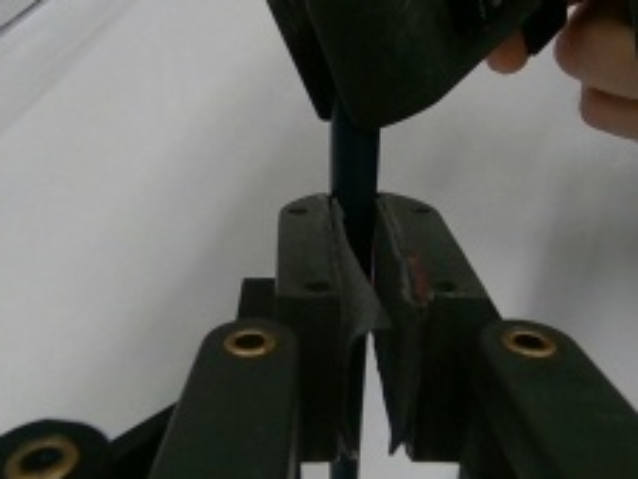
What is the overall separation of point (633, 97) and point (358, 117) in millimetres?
102

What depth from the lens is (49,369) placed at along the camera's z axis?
194 mm

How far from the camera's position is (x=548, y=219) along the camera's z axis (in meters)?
0.245

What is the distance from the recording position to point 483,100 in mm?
281

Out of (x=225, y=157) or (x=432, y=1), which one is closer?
(x=432, y=1)

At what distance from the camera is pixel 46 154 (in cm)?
24.4

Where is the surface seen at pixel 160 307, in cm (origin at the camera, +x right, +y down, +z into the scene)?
(-5.5, 2.3, 21.0)

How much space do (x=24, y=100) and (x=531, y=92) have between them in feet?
0.751

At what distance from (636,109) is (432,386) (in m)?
0.120

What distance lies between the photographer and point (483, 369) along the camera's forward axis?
0.070m

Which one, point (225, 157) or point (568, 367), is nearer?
point (568, 367)

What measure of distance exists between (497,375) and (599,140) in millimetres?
238

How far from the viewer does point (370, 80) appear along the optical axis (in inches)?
3.55

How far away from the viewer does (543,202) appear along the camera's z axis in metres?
0.250

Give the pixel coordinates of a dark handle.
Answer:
[350, 162]

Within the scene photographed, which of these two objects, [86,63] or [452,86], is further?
[86,63]

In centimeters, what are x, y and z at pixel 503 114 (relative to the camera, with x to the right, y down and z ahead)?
(8.2, -5.6, 27.7)

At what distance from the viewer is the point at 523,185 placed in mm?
254
